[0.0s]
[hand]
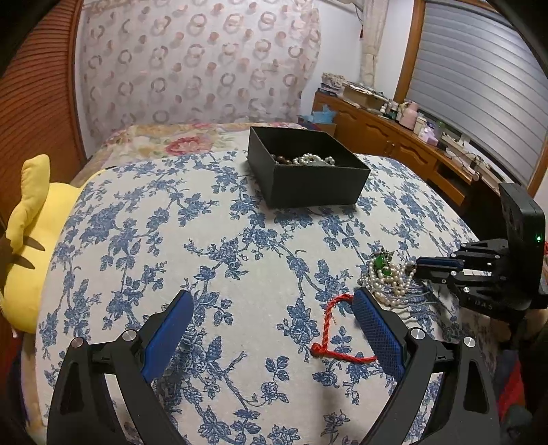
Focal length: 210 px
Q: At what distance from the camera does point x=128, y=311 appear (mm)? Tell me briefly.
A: Its depth is about 129 millimetres.
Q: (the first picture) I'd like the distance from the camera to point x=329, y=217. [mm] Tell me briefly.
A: 246 millimetres, roughly.
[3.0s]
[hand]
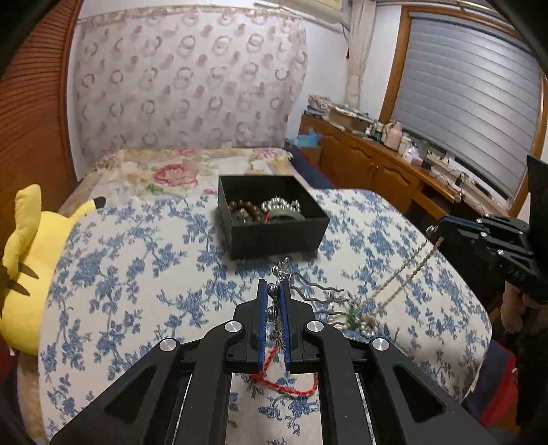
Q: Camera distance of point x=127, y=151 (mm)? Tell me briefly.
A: The camera is 1021 millimetres from point x=127, y=151.
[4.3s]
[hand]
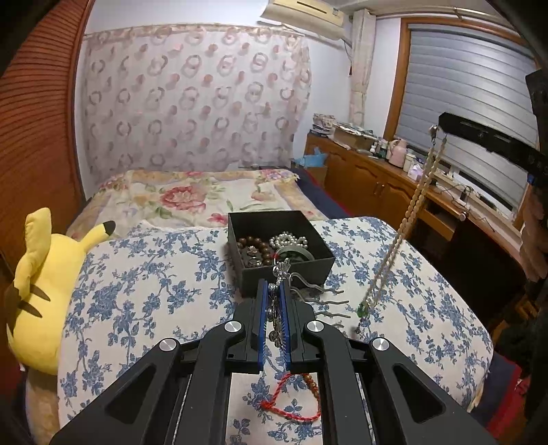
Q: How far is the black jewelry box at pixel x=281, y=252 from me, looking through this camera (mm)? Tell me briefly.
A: 326 millimetres.
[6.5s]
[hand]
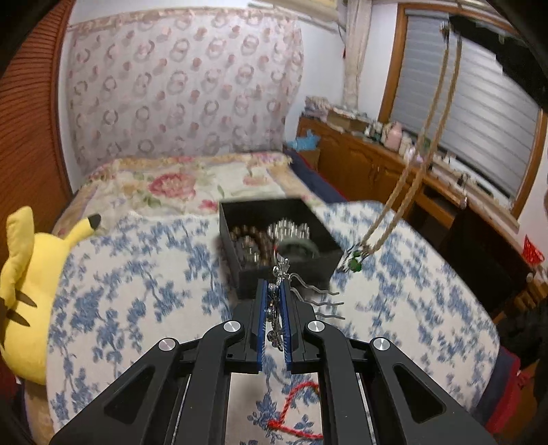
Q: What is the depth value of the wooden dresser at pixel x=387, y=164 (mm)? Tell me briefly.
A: Roughly 1290 millimetres from the viewpoint.
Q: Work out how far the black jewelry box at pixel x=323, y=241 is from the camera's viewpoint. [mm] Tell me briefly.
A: That's 278 millimetres.
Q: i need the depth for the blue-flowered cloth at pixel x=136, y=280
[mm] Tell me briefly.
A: The camera is 223 millimetres from the blue-flowered cloth at pixel x=136, y=280.
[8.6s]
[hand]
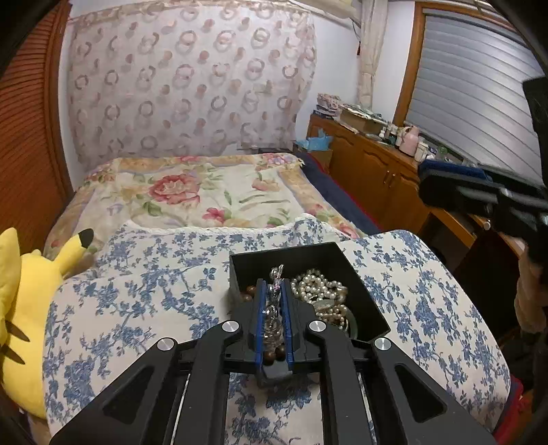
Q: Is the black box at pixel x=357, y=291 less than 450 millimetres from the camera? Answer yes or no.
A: yes
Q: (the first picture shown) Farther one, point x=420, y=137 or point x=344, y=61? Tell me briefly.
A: That's point x=344, y=61.
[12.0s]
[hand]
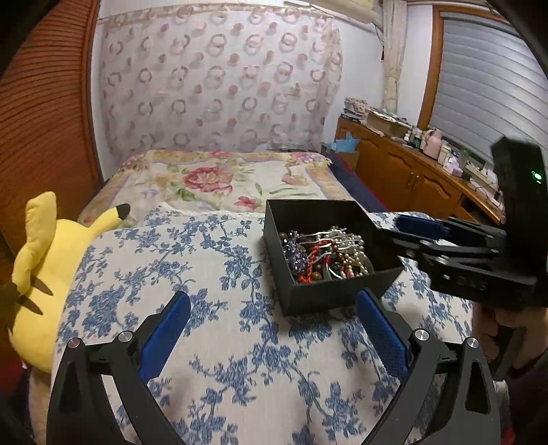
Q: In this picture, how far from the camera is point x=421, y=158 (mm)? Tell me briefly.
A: Somewhere near 1145 millimetres.
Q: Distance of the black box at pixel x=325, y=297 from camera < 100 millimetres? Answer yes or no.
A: no
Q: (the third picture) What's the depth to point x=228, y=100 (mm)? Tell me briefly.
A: 1682 millimetres from the camera.
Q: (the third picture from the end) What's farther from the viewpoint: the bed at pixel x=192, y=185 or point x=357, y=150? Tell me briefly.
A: Point x=357, y=150 is further away.
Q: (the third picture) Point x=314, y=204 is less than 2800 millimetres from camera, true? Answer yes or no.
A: yes
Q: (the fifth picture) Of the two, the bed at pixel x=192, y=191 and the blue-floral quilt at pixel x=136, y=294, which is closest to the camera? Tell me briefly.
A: The blue-floral quilt is nearer the lens.
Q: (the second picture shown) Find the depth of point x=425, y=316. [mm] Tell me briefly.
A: Close to 228 millimetres.
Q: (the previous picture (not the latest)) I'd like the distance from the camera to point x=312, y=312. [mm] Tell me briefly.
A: Its depth is about 92 millimetres.
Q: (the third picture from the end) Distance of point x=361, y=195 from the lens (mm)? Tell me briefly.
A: 1561 millimetres from the camera.
